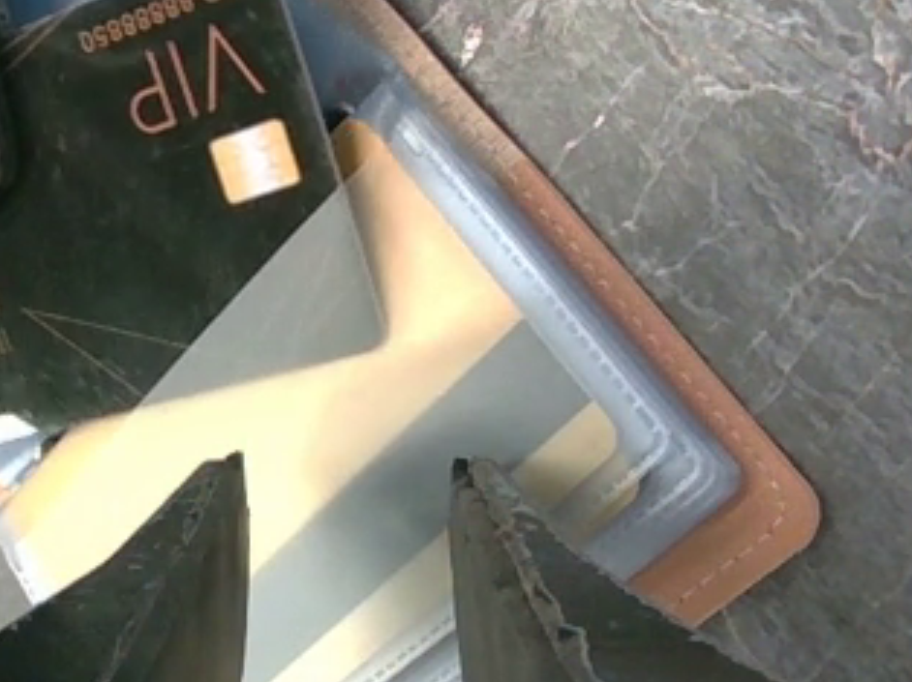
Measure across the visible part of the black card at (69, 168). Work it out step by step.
Physical size: about 4.9 cm
Edges: (16, 43), (159, 376)
Size in pixels = sqrt((159 - 16)^2 + (376 - 43)^2) = 362 px
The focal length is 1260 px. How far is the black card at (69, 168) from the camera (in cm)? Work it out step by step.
Depth = focal length * physical size / size in pixels = 1260 * 4.9 / 362 = 17.1 cm
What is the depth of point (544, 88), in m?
0.160
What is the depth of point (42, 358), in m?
0.180
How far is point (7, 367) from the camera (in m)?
0.182
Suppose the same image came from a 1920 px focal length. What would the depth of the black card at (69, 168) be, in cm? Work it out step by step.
Depth = focal length * physical size / size in pixels = 1920 * 4.9 / 362 = 26.0 cm
